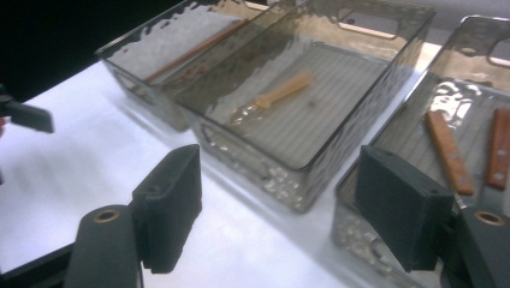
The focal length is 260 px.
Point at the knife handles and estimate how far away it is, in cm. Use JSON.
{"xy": [449, 150], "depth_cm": 24.3}
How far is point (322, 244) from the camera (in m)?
0.22
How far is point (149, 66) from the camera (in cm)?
42.2
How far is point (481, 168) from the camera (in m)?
0.24
